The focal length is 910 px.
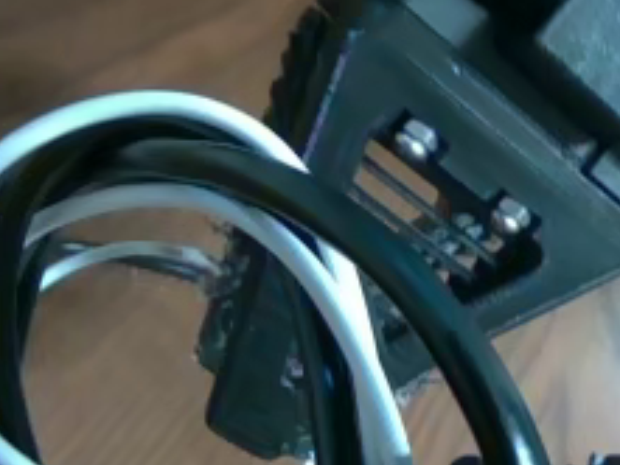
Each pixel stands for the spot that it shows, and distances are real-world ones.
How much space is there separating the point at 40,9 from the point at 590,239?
0.814 ft

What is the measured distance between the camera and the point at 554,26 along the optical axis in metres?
0.127

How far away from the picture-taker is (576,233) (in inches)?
5.77

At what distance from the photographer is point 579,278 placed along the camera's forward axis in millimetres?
151

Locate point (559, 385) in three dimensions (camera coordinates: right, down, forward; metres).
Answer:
(0.101, 0.063, 0.363)

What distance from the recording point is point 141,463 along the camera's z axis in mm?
269

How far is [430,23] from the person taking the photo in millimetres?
140

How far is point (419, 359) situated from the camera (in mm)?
157

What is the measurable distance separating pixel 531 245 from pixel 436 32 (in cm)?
3.9

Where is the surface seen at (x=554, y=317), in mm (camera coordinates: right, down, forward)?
(105, 37, 384)

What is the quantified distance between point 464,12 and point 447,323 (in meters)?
0.063

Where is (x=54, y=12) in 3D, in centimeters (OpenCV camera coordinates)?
(-8.5, -7.7, 34.3)

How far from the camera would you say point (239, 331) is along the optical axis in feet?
0.519

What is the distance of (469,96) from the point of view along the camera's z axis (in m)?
0.141

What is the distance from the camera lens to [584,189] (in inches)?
5.70
